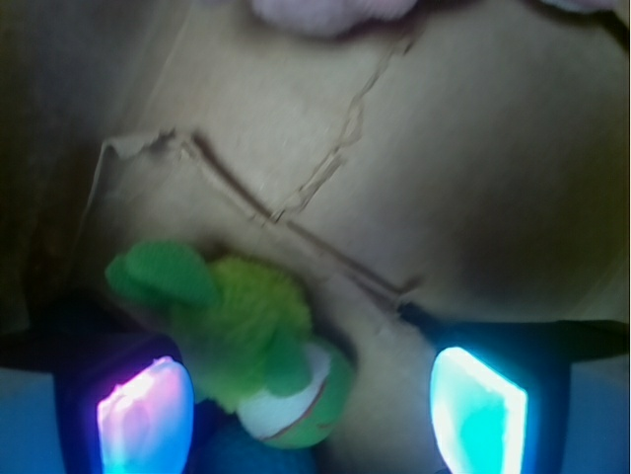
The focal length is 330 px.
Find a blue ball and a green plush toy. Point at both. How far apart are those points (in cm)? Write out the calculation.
Blue ball: at (231, 453), depth ≈ 9.4 cm
Green plush toy: at (233, 310), depth ≈ 7.9 cm
Offset in the image plane ≈ 4.7 cm
Depth offset = 9.4 - 7.9 = 1.5 cm
Straight-line distance = √(offset in the image plane² + depth offset²) = √(4.7² + 1.5²) = 4.9 cm
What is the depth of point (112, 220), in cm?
10.9
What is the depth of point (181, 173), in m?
0.100
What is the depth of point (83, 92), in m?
0.097
